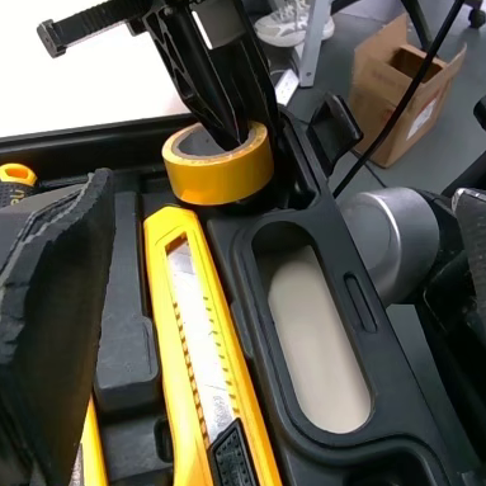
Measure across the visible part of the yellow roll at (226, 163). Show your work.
True span: about 5.0 cm
Edges: (166, 166), (272, 162)
Span in pixels = sqrt((272 - 166)^2 + (166 - 162)^2) = 106 px
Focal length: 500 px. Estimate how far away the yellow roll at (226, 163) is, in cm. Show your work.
Distance = focal length * true span / span in pixels = 500 * 5.0 / 106 = 23.6 cm
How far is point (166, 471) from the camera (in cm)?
16.2
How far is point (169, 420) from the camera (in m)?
0.172
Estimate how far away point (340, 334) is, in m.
0.203
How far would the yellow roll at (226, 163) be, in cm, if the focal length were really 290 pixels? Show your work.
Distance = focal length * true span / span in pixels = 290 * 5.0 / 106 = 13.7 cm
